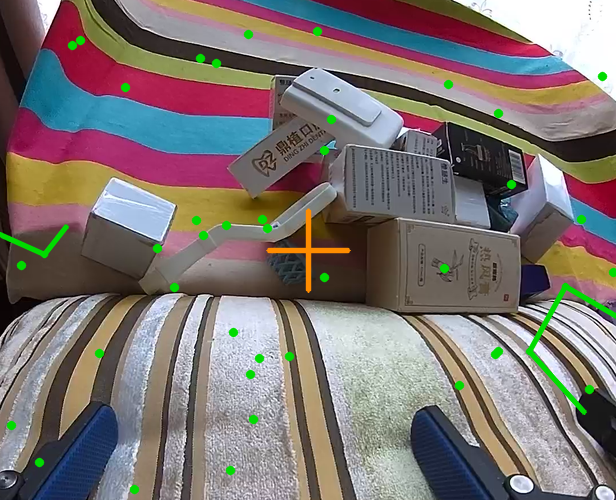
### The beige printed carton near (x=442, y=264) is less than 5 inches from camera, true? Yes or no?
No.

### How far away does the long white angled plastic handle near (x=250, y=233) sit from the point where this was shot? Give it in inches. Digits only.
7.9

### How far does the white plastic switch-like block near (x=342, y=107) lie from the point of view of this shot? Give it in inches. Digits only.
9.1

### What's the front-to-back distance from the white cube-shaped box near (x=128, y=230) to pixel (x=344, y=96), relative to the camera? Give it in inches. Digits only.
2.9

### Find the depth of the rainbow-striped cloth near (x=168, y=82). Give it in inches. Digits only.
13.0

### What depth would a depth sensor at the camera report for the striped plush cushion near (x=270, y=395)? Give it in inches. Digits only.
4.2

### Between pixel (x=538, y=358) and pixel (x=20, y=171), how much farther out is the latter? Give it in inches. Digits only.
1.8

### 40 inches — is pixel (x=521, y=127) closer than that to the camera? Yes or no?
Yes.

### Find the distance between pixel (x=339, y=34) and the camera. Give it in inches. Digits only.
20.5

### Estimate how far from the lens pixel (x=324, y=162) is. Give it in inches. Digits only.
9.8

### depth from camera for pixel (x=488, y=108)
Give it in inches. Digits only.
19.4

